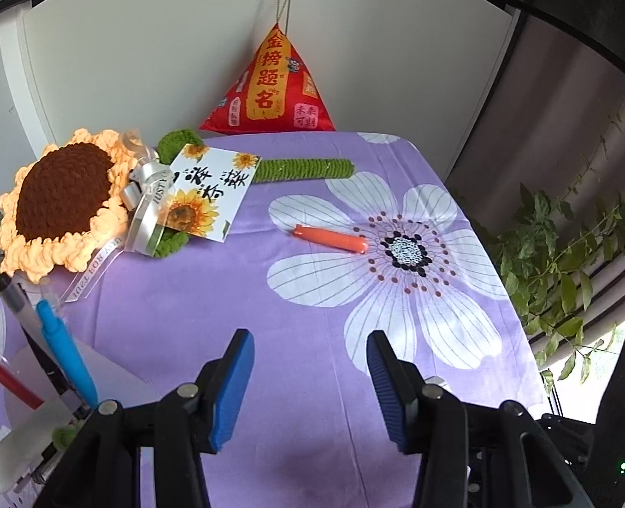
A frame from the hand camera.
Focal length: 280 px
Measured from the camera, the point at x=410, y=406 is 6.8 centimetres away.
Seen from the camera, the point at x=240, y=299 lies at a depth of 21.8 centimetres.
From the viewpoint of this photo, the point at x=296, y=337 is 20.6 centimetres away.
